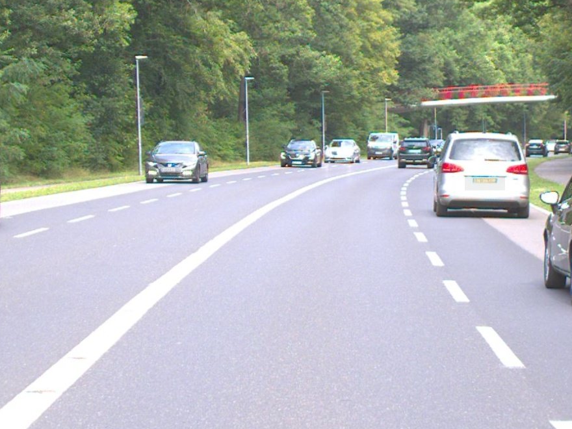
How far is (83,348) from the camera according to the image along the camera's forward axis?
1641cm

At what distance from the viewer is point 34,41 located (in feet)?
261

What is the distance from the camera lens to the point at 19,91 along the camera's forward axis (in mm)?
75059

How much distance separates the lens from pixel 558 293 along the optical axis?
901 inches

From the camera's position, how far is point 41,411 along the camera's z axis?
1269 centimetres

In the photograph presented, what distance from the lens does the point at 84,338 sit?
17097 millimetres

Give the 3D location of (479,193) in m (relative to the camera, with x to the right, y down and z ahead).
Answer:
(3.74, -0.40, 43.17)

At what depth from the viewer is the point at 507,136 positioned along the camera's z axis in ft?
142

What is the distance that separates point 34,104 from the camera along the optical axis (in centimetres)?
7547

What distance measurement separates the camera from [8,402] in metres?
13.0
